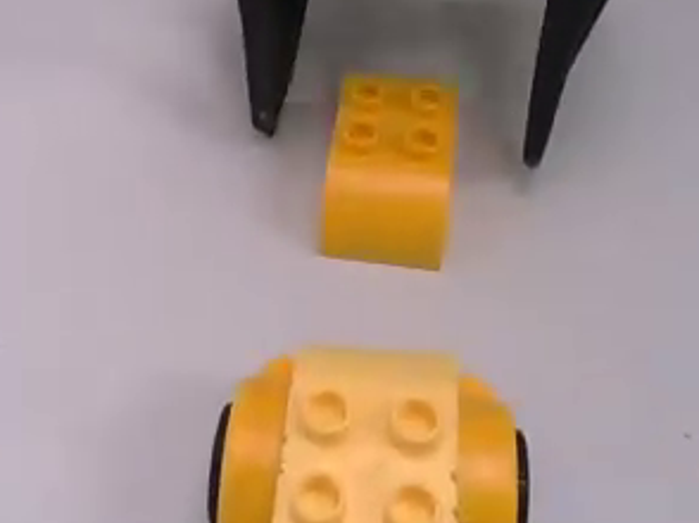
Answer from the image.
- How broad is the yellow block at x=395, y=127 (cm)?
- From the image, the width of the yellow block at x=395, y=127 is estimated at 3.1 centimetres.
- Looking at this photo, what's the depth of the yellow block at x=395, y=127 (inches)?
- The yellow block at x=395, y=127 appears at a camera distance of 9.7 inches.
